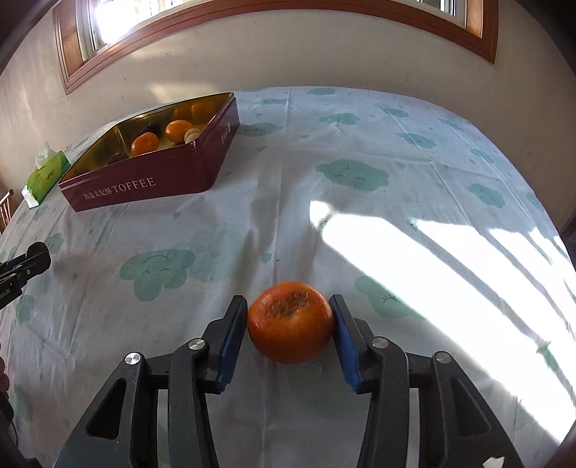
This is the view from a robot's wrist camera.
How far away from the viewer does the spot at pixel column 125, row 345 sit?
(a) 17.8 cm
(b) 10.6 cm

b

Range to the spot at pixel column 229, row 237?
(a) 5.2 cm
(b) 16.0 cm
(c) 28.1 cm
(d) 9.1 cm

b

From the camera's point of view, is the spot at pixel column 236, row 343 or the spot at pixel column 357, row 250 farther away?
(a) the spot at pixel column 236, row 343
(b) the spot at pixel column 357, row 250

b

